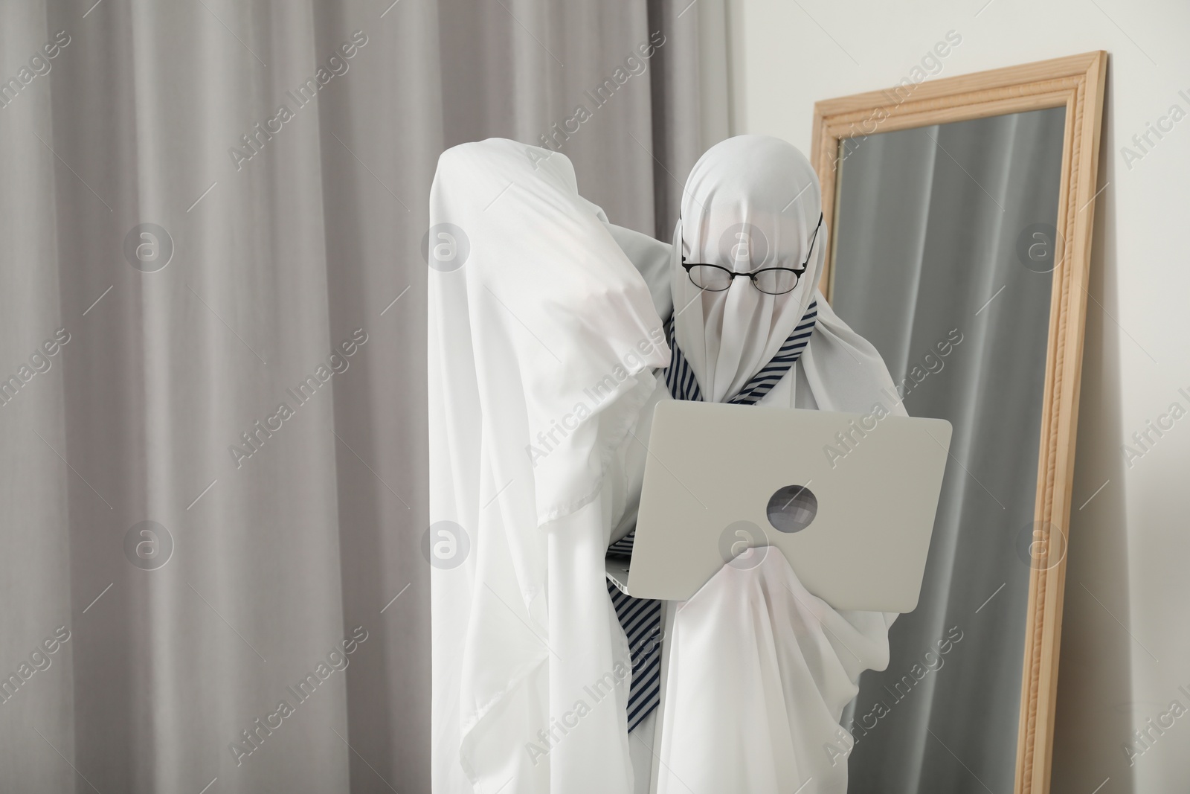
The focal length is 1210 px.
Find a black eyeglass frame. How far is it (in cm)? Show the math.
Pixel: (756, 273)
Endpoints: (690, 281), (809, 260)
Span in the image = sqrt((809 - 690)^2 + (281 - 260)^2) = 121 px
Real span: about 13.0 cm
Depth = focal length * real span / span in the image = 1210 * 13.0 / 121 = 130.0 cm
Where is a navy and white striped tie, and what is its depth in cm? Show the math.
Pixel: (650, 611)
Endpoints: (628, 728), (814, 300)
Span in the image = sqrt((814 - 628)^2 + (728 - 300)^2) = 467 px
Real span: about 51.2 cm
Depth = focal length * real span / span in the image = 1210 * 51.2 / 467 = 132.7 cm
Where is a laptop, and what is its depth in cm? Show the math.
Pixel: (788, 500)
Endpoints: (640, 502), (938, 498)
Span in the image = sqrt((938 - 640)^2 + (502 - 498)^2) = 298 px
Real span: about 29.1 cm
Depth = focal length * real span / span in the image = 1210 * 29.1 / 298 = 118.2 cm
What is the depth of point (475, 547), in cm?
134.2
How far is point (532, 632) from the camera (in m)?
1.320
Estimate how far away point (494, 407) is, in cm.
130.6
